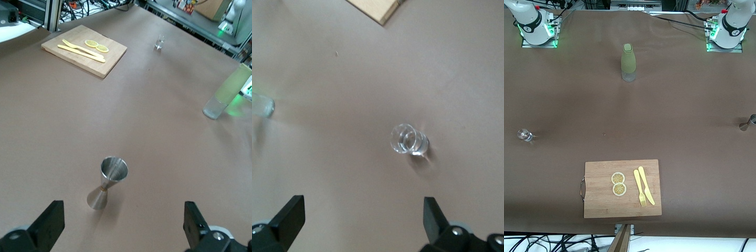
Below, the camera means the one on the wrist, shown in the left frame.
The forward distance from the fingertips along the gripper's pointing direction to the jigger at (107, 183) is sixteen centimetres.
For alignment with the jigger at (107, 183), the direction of travel is left.
